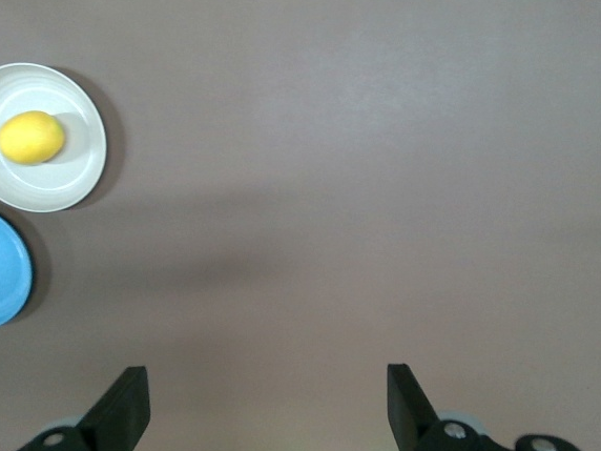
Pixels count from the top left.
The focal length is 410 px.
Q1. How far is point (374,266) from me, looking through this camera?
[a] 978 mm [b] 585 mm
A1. b

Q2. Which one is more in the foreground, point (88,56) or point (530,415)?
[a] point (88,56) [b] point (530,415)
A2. a

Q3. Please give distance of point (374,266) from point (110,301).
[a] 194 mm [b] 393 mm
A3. b

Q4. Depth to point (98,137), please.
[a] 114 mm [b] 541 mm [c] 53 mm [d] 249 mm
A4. b

